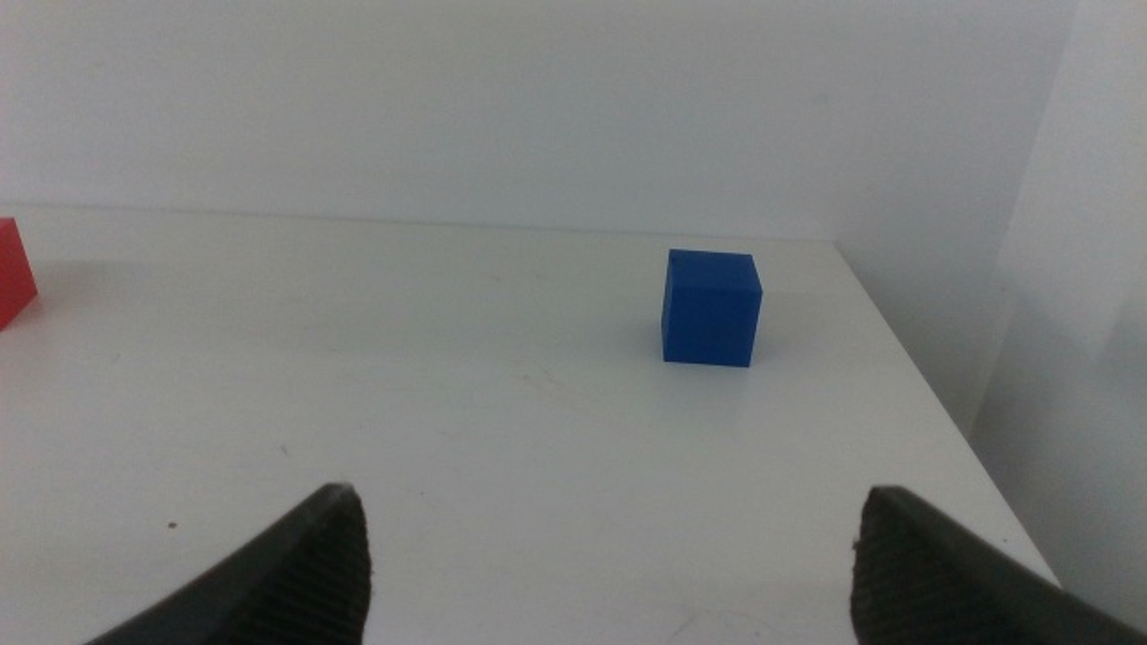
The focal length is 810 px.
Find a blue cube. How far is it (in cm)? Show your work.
Position in the image: (712, 307)
Endpoints: (707, 365), (716, 250)
Size in pixels = sqrt((716 - 707)**2 + (365 - 250)**2) = 115 px
Actual size ~ 7.0 cm
Depth = focal length * actual size / size in pixels = 810 * 7.0 / 115 = 49.3 cm
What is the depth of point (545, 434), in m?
0.405
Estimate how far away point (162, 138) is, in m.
0.627
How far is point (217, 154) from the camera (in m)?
0.632
